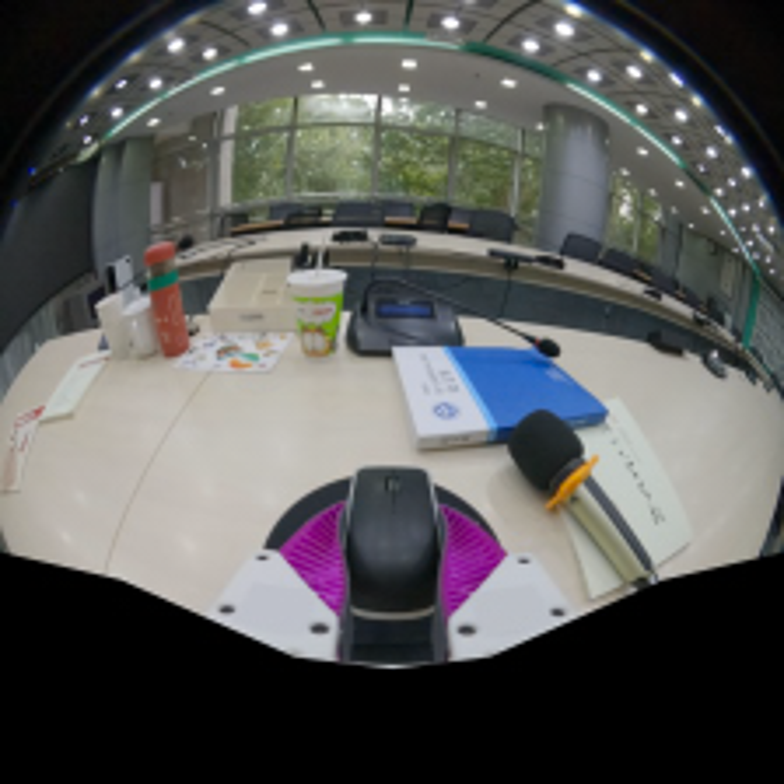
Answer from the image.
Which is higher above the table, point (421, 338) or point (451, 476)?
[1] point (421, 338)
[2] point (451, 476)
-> [1]
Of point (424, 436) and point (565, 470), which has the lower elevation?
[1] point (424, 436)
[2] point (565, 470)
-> [1]
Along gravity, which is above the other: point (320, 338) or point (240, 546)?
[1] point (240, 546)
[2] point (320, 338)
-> [2]
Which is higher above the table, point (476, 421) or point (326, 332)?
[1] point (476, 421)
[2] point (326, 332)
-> [2]
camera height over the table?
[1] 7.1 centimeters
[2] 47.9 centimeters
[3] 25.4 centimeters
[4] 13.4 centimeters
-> [3]
